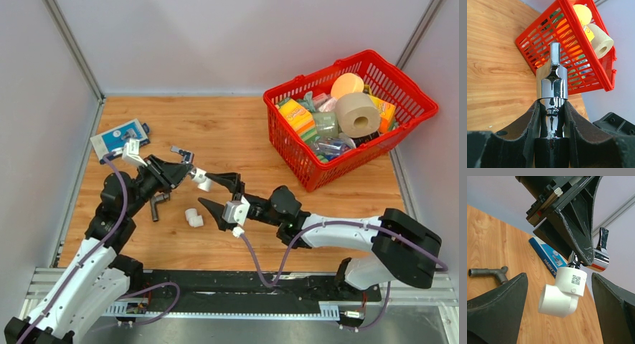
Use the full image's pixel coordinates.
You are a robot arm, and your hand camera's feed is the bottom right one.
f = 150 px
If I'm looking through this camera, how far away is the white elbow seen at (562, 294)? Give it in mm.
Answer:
The camera is 171 mm from the white elbow seen at (562, 294).
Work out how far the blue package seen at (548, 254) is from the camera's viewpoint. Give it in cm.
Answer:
62.3 cm or so.
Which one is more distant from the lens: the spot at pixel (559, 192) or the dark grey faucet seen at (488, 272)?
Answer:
That's the dark grey faucet seen at (488, 272).
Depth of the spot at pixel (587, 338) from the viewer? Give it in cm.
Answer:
It's roughly 51.8 cm from the lens.
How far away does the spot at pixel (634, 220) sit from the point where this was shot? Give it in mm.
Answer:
It's about 715 mm away.
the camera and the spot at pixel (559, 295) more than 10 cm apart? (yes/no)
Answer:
Yes
